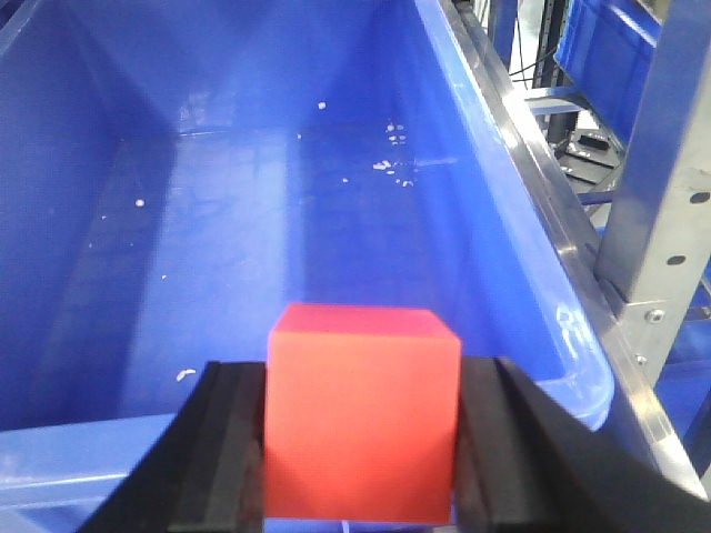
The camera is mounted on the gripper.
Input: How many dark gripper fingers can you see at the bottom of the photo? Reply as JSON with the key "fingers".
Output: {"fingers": 2}
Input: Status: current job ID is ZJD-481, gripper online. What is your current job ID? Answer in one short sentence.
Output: My current job ID is ZJD-481.
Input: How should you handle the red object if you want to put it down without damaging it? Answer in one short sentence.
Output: Keep a steady grip and lower it gently onto a surface before letting go.
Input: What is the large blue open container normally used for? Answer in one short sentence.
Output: It is used for storing or carrying items.
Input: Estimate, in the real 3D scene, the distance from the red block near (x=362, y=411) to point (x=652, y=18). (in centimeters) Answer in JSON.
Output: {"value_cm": 91.9}
